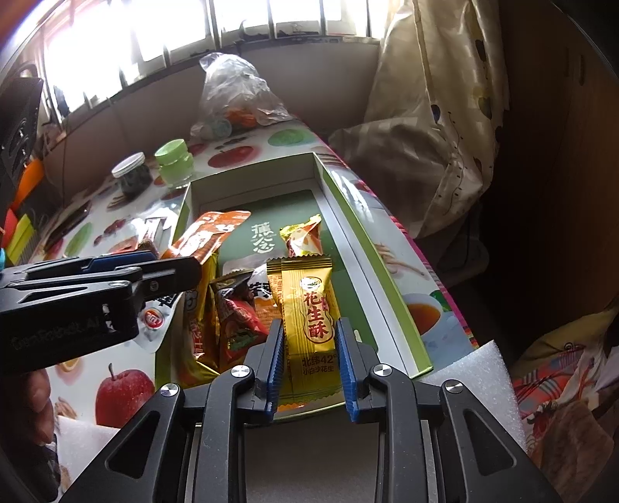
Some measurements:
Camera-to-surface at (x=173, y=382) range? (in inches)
around 4.6 inches
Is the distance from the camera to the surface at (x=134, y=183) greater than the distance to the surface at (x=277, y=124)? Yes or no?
no
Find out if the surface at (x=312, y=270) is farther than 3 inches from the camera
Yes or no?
yes
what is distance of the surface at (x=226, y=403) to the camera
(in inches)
around 2.4 inches
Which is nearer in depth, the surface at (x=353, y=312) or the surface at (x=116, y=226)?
the surface at (x=353, y=312)
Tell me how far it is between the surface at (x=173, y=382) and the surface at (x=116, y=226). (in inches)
around 11.6 inches
